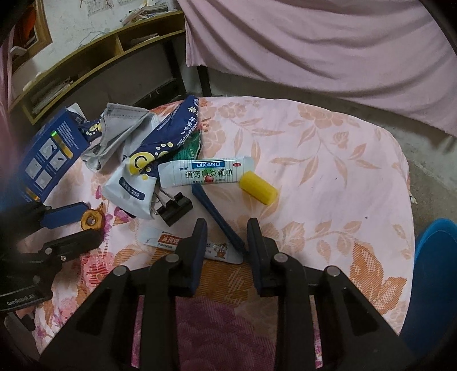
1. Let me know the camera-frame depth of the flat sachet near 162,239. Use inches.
4.4 in
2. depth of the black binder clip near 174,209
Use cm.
12.2 cm
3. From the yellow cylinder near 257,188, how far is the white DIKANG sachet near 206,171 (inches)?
1.7 in
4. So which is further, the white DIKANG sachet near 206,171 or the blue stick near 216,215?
The white DIKANG sachet
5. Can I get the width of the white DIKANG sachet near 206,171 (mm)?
20 mm
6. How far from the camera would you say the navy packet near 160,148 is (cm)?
13.4 cm
